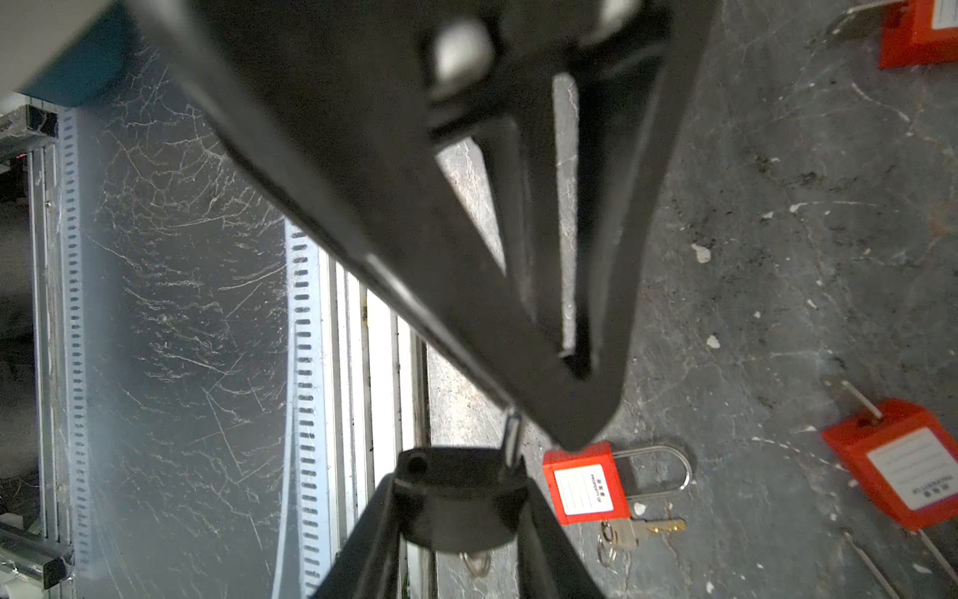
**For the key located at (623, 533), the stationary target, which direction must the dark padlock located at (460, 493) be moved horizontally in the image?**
right

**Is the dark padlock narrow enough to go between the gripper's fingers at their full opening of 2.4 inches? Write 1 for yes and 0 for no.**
1

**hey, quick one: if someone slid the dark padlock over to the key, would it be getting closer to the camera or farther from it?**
farther

